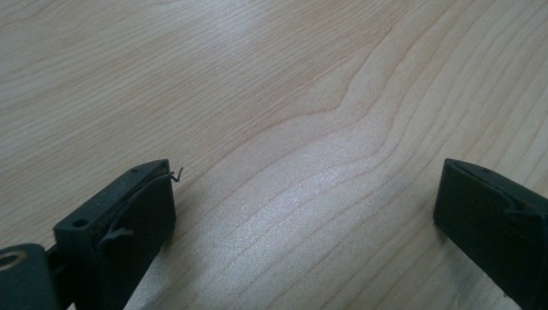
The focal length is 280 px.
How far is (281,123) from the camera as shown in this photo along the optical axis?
0.114m

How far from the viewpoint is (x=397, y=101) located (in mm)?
119

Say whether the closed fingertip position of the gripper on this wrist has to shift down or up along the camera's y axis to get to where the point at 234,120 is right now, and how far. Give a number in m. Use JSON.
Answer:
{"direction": "up", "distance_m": 0.021}

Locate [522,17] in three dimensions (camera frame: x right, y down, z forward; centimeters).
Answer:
(12.8, -7.1, 14.4)

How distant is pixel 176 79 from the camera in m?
0.124

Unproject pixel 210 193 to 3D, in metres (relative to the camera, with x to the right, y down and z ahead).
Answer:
(-0.023, 0.014, 0.101)

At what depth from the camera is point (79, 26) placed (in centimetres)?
14.0

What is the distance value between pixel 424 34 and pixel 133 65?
0.460 feet

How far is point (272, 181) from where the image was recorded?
0.337 feet

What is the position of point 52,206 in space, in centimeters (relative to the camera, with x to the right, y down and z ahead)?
(-7.9, 1.8, 9.9)

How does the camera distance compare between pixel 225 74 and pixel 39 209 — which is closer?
pixel 39 209

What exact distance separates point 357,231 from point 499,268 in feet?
0.126

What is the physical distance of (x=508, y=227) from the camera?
0.063m

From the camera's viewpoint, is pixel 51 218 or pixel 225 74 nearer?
pixel 51 218

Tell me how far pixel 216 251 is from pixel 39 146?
0.273 feet

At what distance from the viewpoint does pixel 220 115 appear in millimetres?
116

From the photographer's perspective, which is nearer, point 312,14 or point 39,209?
point 39,209

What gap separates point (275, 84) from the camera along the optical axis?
12.3 cm

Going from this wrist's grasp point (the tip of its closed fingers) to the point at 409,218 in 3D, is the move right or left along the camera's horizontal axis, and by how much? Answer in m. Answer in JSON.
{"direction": "right", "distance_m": 0.037}

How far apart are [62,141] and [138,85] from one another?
0.122 feet

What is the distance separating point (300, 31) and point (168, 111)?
74mm

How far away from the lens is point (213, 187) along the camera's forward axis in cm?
10.2

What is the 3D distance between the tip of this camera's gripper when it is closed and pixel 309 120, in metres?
0.022

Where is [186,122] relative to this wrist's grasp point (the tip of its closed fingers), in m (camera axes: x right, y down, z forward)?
(-0.045, -0.021, 0.001)

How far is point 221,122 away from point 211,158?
0.017 m
